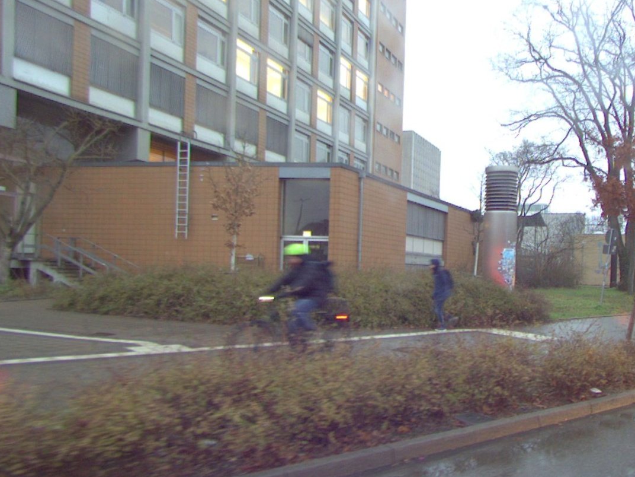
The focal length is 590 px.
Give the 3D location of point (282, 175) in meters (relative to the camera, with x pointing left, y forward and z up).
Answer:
(1.27, 22.72, 2.28)

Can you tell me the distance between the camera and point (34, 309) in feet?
53.0

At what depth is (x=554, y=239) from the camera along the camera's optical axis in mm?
44273

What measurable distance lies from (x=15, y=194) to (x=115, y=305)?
13.1 metres

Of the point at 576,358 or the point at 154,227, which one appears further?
the point at 154,227

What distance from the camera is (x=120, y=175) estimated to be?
25.6 meters

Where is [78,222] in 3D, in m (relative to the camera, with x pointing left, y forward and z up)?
(9.96, 26.24, 0.59)

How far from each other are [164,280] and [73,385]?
8.42 metres

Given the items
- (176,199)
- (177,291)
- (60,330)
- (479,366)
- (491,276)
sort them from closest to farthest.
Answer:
1. (479,366)
2. (60,330)
3. (177,291)
4. (491,276)
5. (176,199)

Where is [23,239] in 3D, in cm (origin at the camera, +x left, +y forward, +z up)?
(1276, 2756, -13)

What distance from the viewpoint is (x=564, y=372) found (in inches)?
257

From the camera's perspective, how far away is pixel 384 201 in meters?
25.0

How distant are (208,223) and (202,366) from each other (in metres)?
19.0

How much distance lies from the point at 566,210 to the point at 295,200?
88.1 feet

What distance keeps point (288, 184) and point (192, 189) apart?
12.6ft

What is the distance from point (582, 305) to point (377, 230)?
28.3 ft

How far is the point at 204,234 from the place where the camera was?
23917mm

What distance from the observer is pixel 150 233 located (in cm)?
2489

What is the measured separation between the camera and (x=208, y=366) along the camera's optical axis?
18.3 ft

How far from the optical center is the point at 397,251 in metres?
26.2

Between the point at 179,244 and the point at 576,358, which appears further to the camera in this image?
the point at 179,244

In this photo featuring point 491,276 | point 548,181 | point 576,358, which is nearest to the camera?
point 576,358
